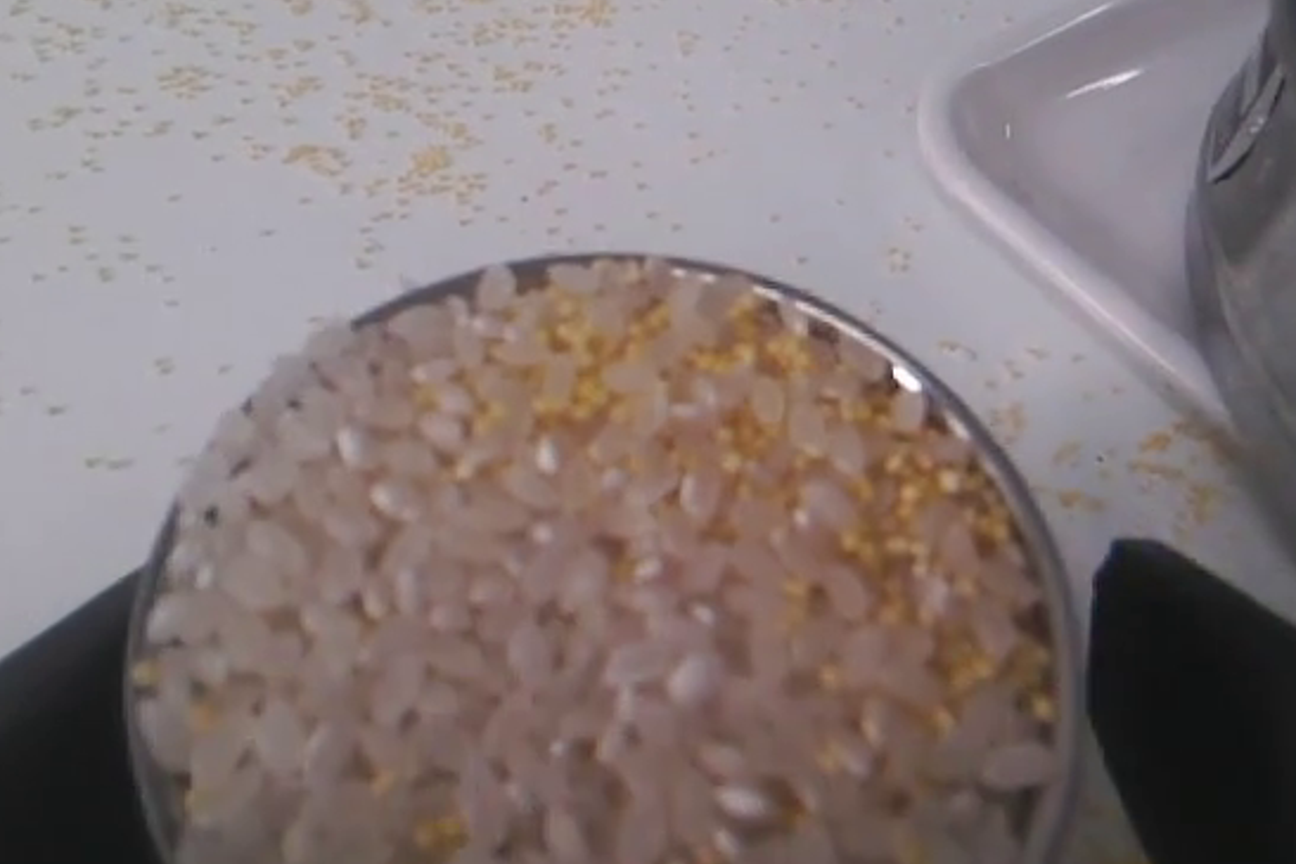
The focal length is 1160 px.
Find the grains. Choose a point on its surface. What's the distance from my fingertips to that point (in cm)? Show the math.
Where the fingertips would meet: pixel (663, 628), depth ≈ 12.0 cm
Grains: pixel (602, 607), depth ≈ 8.3 cm
Forward = object depth − fingertip depth = 8.3 − 12.0 = -3.7 cm
Right of the fingertips ≈ -0.5 cm
Down from the fingertips ≈ -1.1 cm
Straight-line distance = √(forward² + right² + down²) = √((-3.7)² + (-0.5)² + (-1.1)²) = 3.9 cm
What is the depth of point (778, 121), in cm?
24.0
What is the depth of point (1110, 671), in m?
0.114
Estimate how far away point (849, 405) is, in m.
0.093
